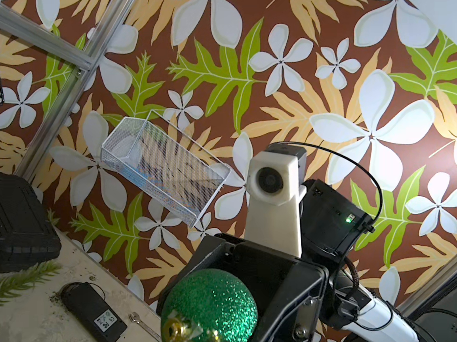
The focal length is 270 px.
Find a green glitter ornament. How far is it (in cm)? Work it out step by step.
Position in the image: (209, 303)
Endpoints: (161, 334), (255, 305)
Span in pixels = sqrt((255 - 161)^2 + (334 - 305)^2) = 98 px
Actual span: about 5.1 cm
Distance = focal length * actual span / span in pixels = 270 * 5.1 / 98 = 14.1 cm
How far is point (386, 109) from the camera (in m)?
0.63
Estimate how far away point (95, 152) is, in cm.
74.6
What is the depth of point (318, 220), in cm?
26.8
